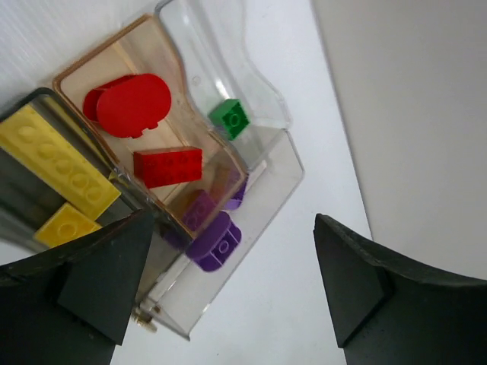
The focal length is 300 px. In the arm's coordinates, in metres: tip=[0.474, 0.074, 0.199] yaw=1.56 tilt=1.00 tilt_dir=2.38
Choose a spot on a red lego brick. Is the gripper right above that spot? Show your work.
Red lego brick: at (132, 106)
Where the gripper would land: (127, 183)
Gap right in the image ≈ 0.009 m
Gap up in the image ≈ 0.057 m
Image right, in the arm's axes = (cos(yaw), sin(yaw)) = (cos(1.56), sin(1.56)) = (0.011, 1.000)
Image up, in the arm's axes = (-sin(yaw), cos(yaw)) = (-1.000, 0.011)
Move = gap right * image right + gap up * image up = 0.009 * (0.011, 1.000) + 0.057 * (-1.000, 0.011) = (-0.057, 0.010) m
Target = tip + move = (0.474, 0.074) + (-0.057, 0.010) = (0.417, 0.084) m
Length of the move = sqrt((-0.057)^2 + 0.010^2) = 0.058 m
Lined up (within 0.02 m)? 0.058 >= 0.02, so no
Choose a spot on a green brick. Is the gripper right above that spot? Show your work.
Green brick: at (229, 115)
Where the gripper would land: (127, 183)
Gap right in the image ≈ 0.119 m
Gap up in the image ≈ 0.051 m
Image right, in the arm's axes = (cos(yaw), sin(yaw)) = (cos(1.56), sin(1.56)) = (0.011, 1.000)
Image up, in the arm's axes = (-sin(yaw), cos(yaw)) = (-1.000, 0.011)
Move = gap right * image right + gap up * image up = 0.119 * (0.011, 1.000) + 0.051 * (-1.000, 0.011) = (-0.050, 0.120) m
Target = tip + move = (0.474, 0.074) + (-0.050, 0.120) = (0.424, 0.194) m
Length of the move = sqrt((-0.050)^2 + 0.120^2) = 0.130 m
Lined up (within 0.02 m)? 0.130 >= 0.02, so no
